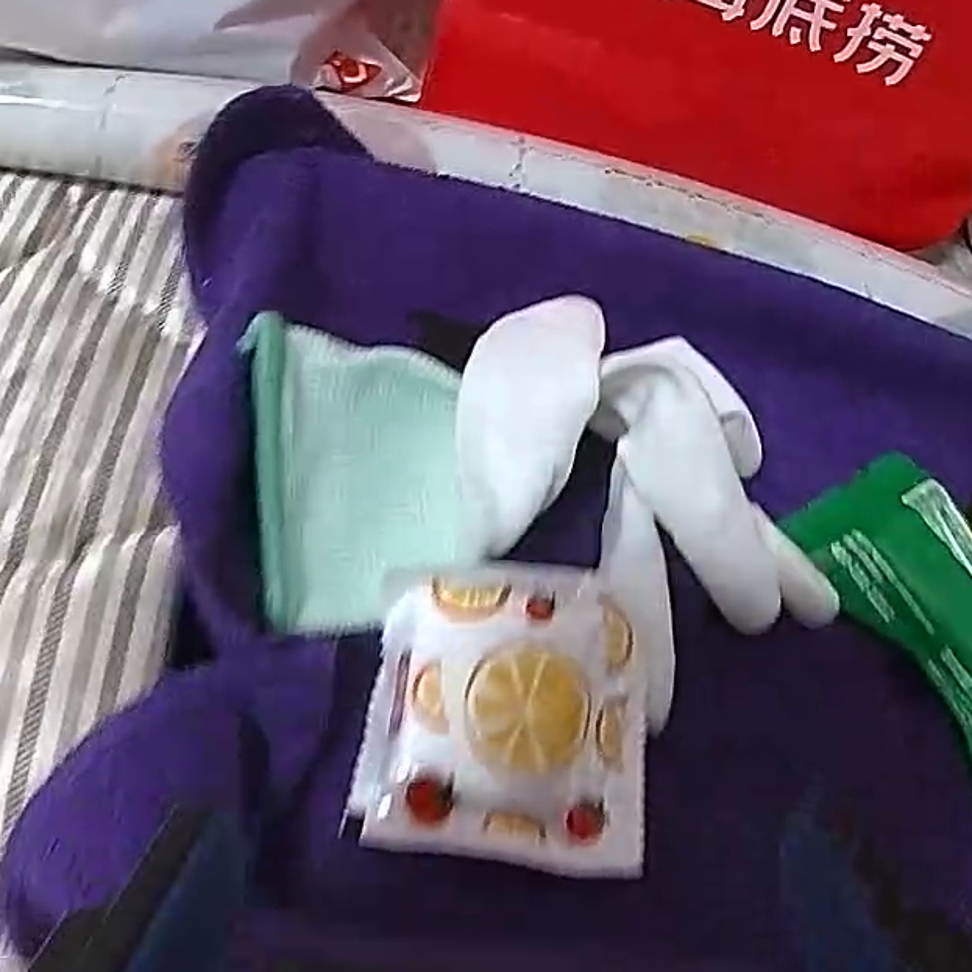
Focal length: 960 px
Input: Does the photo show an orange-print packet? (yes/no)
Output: Yes.
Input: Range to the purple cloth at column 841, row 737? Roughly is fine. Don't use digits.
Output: Twenty-four centimetres.
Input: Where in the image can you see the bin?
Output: No bin in this image.
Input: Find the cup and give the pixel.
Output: Not in frame.
